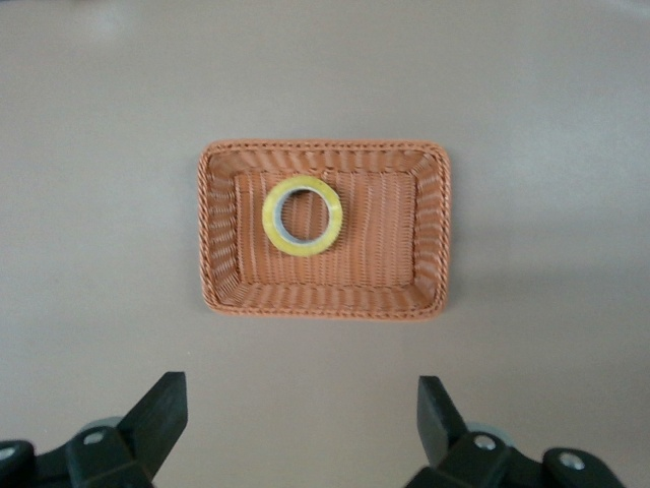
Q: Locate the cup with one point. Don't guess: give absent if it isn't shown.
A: absent
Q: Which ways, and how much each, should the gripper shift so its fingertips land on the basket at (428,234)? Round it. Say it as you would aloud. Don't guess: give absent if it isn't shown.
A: six inches to the right, two inches up, sixteen inches forward
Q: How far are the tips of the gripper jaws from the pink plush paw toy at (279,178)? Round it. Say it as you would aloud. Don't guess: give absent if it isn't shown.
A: absent
